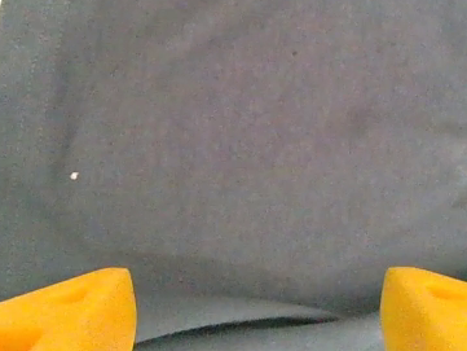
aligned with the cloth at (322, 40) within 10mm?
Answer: no
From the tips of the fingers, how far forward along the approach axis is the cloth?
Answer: 135mm
